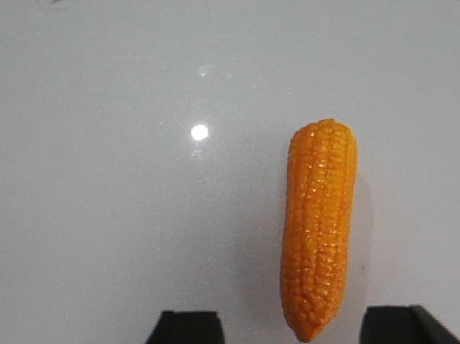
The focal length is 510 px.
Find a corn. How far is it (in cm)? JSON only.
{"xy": [323, 146], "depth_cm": 31.3}
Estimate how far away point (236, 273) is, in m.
0.334
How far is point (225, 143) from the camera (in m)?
0.371
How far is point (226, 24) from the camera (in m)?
0.412
